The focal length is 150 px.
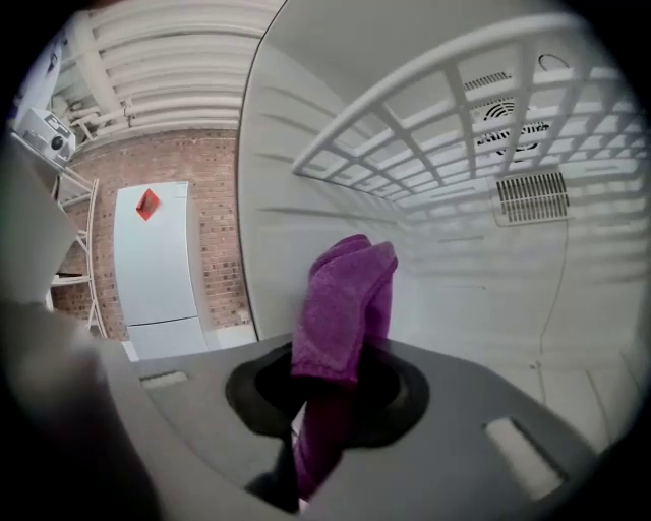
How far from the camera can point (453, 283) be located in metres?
0.17

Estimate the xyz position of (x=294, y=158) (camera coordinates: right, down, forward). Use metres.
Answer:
(-0.027, -0.079, 0.107)

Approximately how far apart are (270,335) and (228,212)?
1579mm

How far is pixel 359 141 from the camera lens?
0.495ft

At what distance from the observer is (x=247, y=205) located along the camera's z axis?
8.7 centimetres

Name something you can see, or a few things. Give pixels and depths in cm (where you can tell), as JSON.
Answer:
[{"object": "slotted vent", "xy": [535, 194]}, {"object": "fridge", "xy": [295, 173], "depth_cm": 10.6}, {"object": "red diamond sticker", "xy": [146, 204]}, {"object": "brick wall", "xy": [209, 173], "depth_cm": 116.3}, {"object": "round fan grille", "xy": [501, 110]}, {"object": "purple cloth", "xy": [340, 305], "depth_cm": 7.7}]

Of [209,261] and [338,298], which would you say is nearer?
[338,298]

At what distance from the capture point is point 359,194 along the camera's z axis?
0.15 m

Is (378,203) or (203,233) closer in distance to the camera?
(378,203)

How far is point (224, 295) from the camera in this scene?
1238 mm

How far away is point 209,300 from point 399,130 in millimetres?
1625

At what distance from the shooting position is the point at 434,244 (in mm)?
181

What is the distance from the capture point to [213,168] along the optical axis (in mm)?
1180

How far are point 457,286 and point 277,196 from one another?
0.729 feet

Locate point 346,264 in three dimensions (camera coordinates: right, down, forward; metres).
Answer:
(0.010, 0.003, 0.089)

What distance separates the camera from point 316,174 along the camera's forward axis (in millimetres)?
115

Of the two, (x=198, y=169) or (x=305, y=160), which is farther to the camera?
(x=198, y=169)

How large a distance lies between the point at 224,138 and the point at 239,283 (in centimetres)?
153.4
